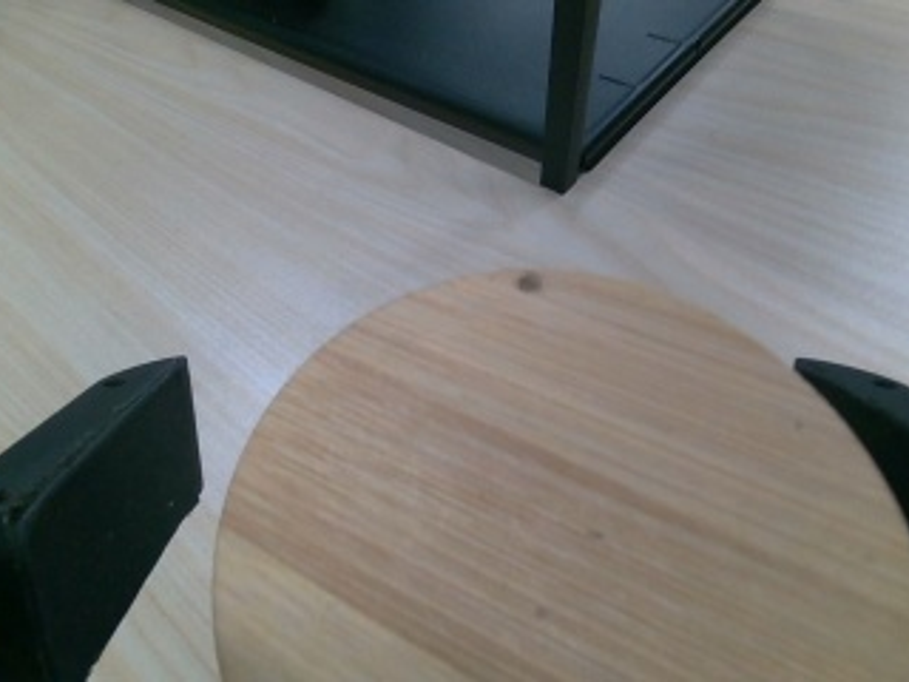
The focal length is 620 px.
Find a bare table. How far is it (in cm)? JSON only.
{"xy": [41, 225], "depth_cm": 22.8}
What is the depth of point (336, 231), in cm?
21.5
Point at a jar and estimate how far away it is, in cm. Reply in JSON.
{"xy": [580, 498], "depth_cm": 6.3}
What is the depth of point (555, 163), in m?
0.211
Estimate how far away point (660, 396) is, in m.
0.070
